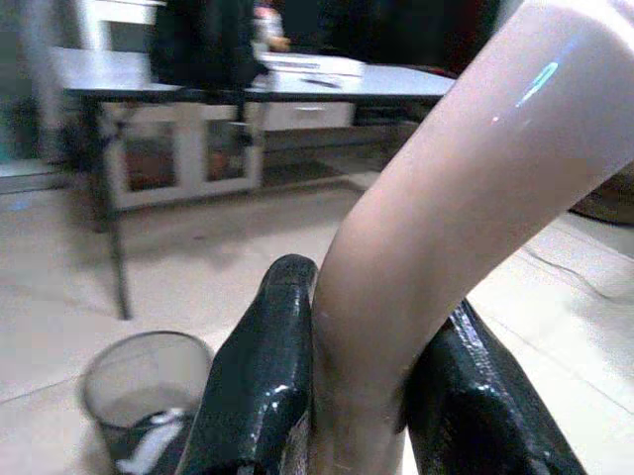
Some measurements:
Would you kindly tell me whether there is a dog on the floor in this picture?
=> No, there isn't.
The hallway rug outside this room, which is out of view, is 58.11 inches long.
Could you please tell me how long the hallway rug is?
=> 58.11 inches
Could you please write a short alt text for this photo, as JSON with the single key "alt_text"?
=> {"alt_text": "A glossy, pale pinkish-beige curved object between two black gripper fingers, with a mesh bin and a table on a tiled floor behind."}
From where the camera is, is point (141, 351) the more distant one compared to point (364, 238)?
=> Yep
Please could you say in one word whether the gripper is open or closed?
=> Open
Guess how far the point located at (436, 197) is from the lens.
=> 5.6 cm
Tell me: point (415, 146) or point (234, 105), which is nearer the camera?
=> Point (415, 146)
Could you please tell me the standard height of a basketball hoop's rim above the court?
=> 10 feet (about 3.05 m)
